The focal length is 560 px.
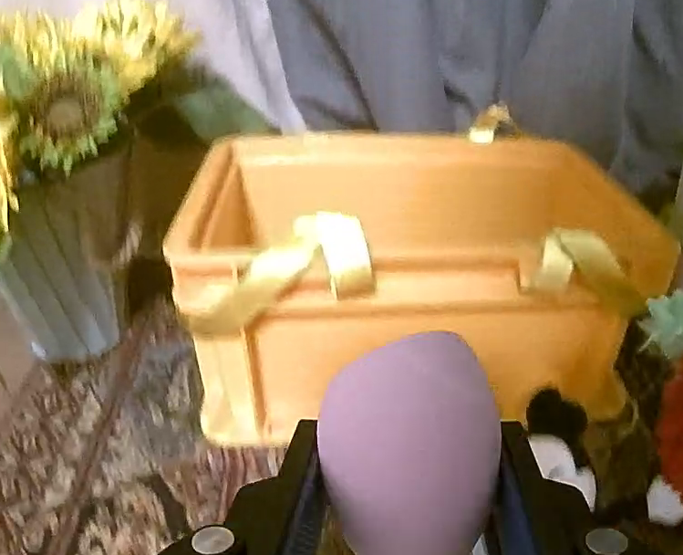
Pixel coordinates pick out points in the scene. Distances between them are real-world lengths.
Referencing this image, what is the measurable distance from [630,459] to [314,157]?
32.1cm

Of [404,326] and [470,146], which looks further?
[470,146]

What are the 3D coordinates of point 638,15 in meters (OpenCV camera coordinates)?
(0.285, -0.264, 0.454)

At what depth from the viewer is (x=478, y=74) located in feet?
1.530

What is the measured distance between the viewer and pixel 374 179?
437mm

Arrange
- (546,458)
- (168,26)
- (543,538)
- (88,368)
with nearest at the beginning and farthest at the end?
(543,538) < (546,458) < (168,26) < (88,368)

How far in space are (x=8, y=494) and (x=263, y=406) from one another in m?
0.189

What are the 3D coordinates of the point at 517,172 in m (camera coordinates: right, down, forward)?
(0.142, -0.086, 0.437)

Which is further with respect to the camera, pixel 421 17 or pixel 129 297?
pixel 129 297

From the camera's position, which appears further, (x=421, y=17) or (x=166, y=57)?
(x=421, y=17)

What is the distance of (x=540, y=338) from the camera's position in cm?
31.9

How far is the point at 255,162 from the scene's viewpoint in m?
0.426

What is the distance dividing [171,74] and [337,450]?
42.4 cm

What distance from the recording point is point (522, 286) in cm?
28.6

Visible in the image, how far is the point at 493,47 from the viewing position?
0.449m

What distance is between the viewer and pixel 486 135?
43.2 cm

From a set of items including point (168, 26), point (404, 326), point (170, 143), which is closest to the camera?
point (404, 326)

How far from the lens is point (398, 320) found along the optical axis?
1.016ft

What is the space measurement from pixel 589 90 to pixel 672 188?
0.642ft

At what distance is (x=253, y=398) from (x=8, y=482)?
18.8cm

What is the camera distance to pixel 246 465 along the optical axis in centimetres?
33.7

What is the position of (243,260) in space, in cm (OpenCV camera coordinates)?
(-4.8, -0.8, 27.3)

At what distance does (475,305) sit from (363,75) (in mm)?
260
